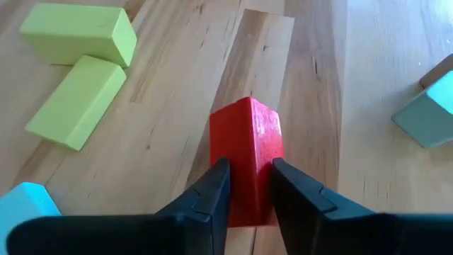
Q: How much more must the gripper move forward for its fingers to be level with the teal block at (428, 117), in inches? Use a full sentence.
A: The remaining forward travel before the fingers are even with the teal block at (428, 117) is 0.7 in.
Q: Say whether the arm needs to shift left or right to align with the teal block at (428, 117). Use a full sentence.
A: To center on the teal block at (428, 117), the arm must translate right.
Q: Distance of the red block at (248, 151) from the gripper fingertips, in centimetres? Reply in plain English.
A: Straight-line range from the fingertips to the red block at (248, 151): 1.9 cm.
